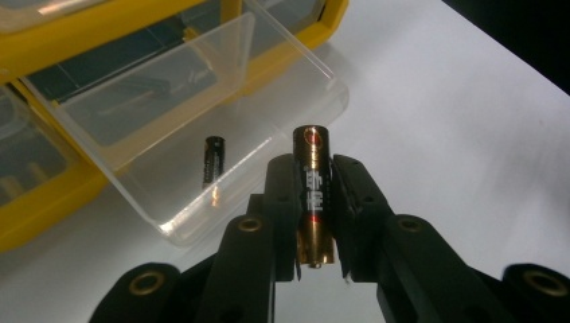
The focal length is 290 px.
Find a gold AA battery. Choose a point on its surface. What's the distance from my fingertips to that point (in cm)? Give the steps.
Where the fingertips would meet: pixel (309, 181), depth ~ 11.4 cm
Gold AA battery: pixel (315, 249), depth ~ 8.6 cm
Ahead = object depth - fingertip depth = 8.6 - 11.4 = -2.8 cm
Right of the fingertips ~ -0.1 cm
Down from the fingertips ~ 1.8 cm
Straight-line distance = sqrt(ahead**2 + right**2 + down**2) = sqrt((-2.8)**2 + (-0.1)**2 + 1.8**2) = 3.3 cm
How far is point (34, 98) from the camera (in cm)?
12.2
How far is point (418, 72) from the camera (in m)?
0.332
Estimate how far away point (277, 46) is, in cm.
17.3
